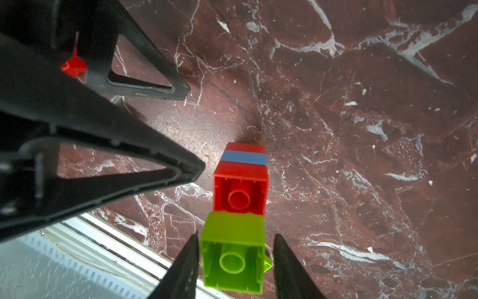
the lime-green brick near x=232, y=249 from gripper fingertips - 1.1cm
